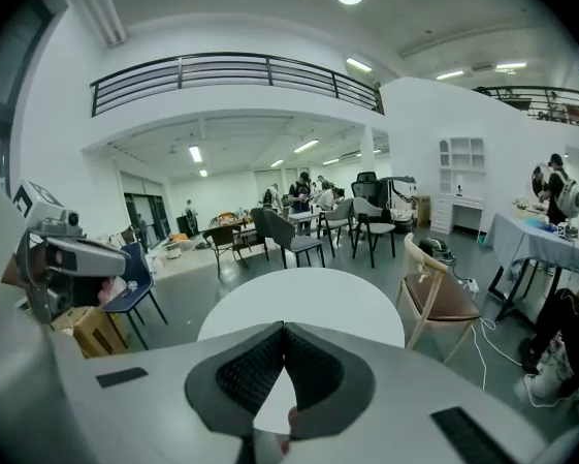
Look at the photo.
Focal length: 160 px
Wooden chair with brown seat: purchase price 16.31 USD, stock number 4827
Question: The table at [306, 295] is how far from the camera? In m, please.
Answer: 0.48 metres.

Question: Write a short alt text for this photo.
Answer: A wide-angle view from a gripper shows a large white room with tables, chairs, people and a railed upper level.

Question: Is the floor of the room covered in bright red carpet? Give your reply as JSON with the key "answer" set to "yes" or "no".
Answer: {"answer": "no"}

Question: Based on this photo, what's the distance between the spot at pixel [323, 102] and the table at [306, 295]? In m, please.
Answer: 3.70 metres.

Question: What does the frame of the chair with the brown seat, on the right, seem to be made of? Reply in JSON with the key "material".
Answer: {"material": "wood"}

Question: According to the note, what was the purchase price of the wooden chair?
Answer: The wooden chair's purchase price was 16.31 USD.

